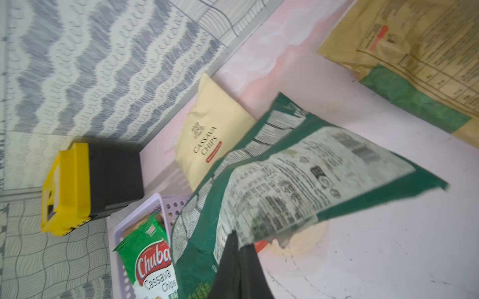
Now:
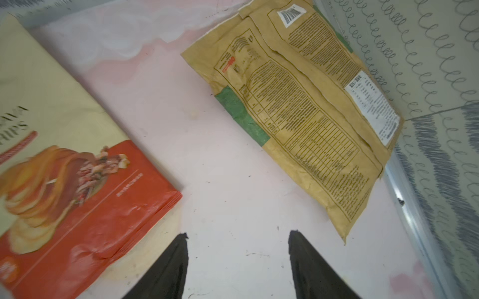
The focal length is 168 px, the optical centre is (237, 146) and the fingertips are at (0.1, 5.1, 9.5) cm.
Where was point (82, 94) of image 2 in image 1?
[241, 111]
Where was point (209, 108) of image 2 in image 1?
[352, 97]
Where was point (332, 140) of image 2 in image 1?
out of view
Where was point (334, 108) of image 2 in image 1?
out of view
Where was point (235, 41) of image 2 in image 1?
[386, 5]
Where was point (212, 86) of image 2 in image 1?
[356, 70]
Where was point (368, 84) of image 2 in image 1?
out of view
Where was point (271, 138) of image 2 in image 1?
[475, 119]
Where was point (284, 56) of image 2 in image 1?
out of view
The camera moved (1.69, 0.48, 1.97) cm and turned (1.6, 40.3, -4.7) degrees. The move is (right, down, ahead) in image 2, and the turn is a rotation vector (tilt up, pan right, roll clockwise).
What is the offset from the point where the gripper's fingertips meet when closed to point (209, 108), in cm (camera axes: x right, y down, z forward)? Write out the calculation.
In image 1: (352, 97)
Lens distortion: small
Without the rotation = (352, 97) rotated by (-1.6, -40.3, 4.7) degrees = (222, 114)
Shift in x = 222 - 209 = 13 px
Pixels from centre = 222 - 237 = -15 px
Depth = (focal length × move right - pixels from centre × move ahead) / shift = (168 × 1.69 - (-15) × 1.97) / 13 = (283.92 - (-29.55)) / 13 = 313.47 / 13 = 24.1 cm
Right of the camera ≈ -4.0 cm
Down from the camera ≈ -5.1 cm
From the fingertips = (right, down, depth) - fingertips = (-4.0, -5.1, 24.1) - (0.1, 5.1, 9.5) = (-4.1, -10.2, 14.6) cm
If I closed now, would that point be between the fingertips? no
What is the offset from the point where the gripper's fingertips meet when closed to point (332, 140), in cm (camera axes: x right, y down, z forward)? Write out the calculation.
In image 1: out of view, so can't triangulate
Depth ≈ 20.8 cm
Right of the camera = (x - centre x) × depth / focal length = (332 - 237) × 20.8 / 168 = 11.8 cm
Down from the camera = (y - centre y) × depth / focal length = (140 - 146) × 20.8 / 168 = -0.7 cm
From the fingertips = (right, down, depth) - fingertips = (11.8, -0.7, 20.8) - (0.1, 5.1, 9.5) = (11.7, -5.8, 11.3) cm
If I closed now, would that point be between the fingertips? no
